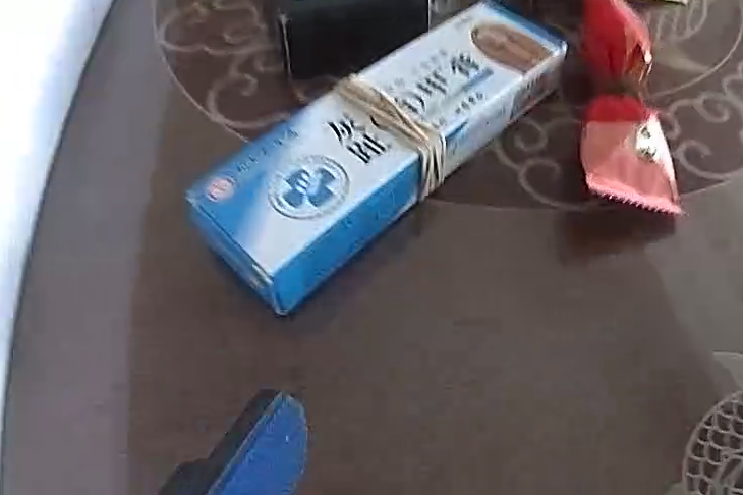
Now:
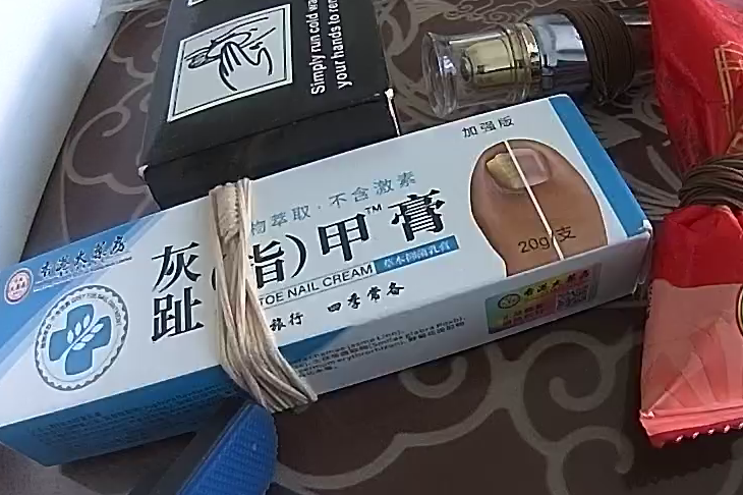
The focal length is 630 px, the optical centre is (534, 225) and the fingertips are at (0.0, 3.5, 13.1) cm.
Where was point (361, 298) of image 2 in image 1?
[467, 105]
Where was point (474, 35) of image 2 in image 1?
out of view
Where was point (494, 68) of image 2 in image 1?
out of view
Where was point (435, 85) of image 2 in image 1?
out of view
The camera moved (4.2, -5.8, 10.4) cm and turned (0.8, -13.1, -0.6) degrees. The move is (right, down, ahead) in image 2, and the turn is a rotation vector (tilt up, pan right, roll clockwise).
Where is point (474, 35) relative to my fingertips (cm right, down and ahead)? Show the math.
Same point in image 1: out of view, so can't triangulate
Estimated depth: about 13.9 cm
Right of the camera: about -1.4 cm
Down from the camera: about -4.4 cm
From the fingertips = (right, down, depth) - fingertips = (-1.4, -4.4, 13.9) - (0.0, 3.5, 13.1) = (-1.4, -7.9, 0.8) cm
Between the fingers? no
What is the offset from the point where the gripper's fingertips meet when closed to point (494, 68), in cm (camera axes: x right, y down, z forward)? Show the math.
Same point in image 1: out of view, so can't triangulate
Estimated depth: about 13.7 cm
Right of the camera = (x - centre x) * depth / focal length = (494 - 534) * 13.7 / 630 = -0.9 cm
Down from the camera = (y - centre y) * depth / focal length = (68 - 225) * 13.7 / 630 = -3.4 cm
From the fingertips = (right, down, depth) - fingertips = (-0.9, -3.4, 13.7) - (0.0, 3.5, 13.1) = (-0.9, -6.9, 0.6) cm
Between the fingers? no
